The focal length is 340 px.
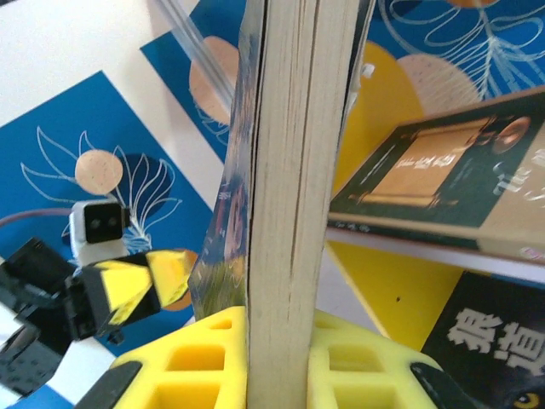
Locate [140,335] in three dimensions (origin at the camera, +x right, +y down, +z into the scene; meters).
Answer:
(-0.322, 0.324, 0.824)

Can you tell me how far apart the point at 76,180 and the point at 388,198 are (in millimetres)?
725

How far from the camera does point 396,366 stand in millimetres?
61

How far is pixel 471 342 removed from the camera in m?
0.37

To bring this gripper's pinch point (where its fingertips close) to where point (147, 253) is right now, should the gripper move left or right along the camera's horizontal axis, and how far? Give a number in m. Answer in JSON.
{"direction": "left", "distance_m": 0.129}

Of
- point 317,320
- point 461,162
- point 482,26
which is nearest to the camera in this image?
point 317,320

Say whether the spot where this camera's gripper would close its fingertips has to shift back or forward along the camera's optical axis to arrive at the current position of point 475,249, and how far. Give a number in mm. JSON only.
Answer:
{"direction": "forward", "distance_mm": 95}

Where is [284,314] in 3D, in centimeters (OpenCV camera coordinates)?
(0.3, 2.1, 6.4)

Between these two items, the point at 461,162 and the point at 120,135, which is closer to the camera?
the point at 461,162

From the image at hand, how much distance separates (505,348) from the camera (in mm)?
349

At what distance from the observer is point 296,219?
6.1 centimetres

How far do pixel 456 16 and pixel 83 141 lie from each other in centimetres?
75.3

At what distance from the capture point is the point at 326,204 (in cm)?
6.1

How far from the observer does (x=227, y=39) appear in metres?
0.80

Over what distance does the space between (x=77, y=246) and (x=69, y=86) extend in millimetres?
579

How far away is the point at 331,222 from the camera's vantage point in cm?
29.5

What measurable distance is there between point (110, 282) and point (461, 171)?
28.3 cm

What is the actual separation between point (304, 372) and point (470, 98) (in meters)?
0.56

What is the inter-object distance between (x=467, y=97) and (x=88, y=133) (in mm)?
762

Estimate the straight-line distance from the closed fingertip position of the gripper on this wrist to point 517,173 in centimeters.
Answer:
19.0

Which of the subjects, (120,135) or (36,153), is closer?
(36,153)

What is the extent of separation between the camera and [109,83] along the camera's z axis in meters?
0.79

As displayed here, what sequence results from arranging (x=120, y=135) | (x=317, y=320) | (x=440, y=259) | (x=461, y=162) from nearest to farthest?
(x=317, y=320) → (x=440, y=259) → (x=461, y=162) → (x=120, y=135)

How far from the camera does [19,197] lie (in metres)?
0.70

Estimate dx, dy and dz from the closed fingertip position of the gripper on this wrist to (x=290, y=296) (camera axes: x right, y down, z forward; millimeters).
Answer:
(2, -16, -31)

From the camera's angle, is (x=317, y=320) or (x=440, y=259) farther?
(x=440, y=259)

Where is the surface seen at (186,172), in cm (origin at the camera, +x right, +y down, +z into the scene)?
(-22.3, -8.4, 88.0)
